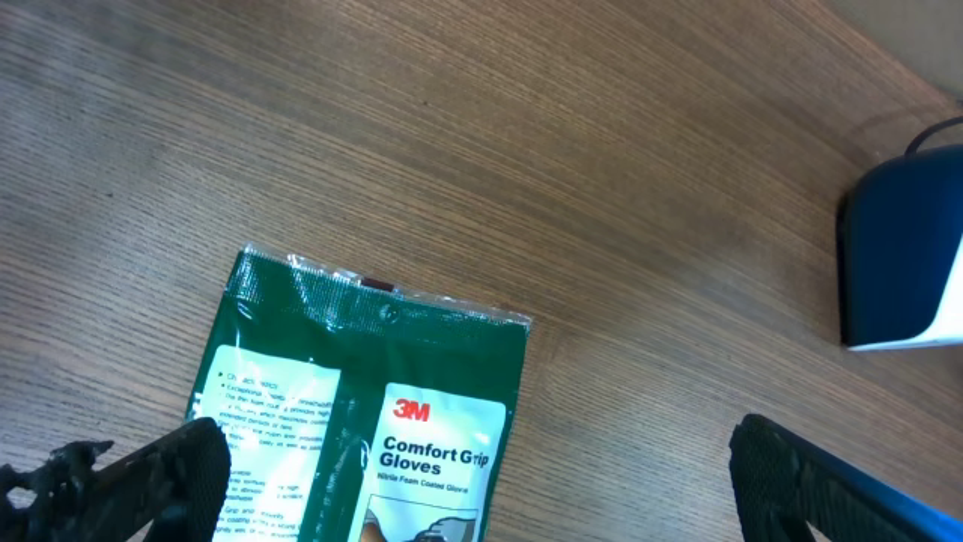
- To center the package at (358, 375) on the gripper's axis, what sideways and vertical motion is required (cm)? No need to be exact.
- 5 centimeters left and 6 centimeters down
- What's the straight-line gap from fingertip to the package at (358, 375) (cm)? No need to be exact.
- 13 centimeters
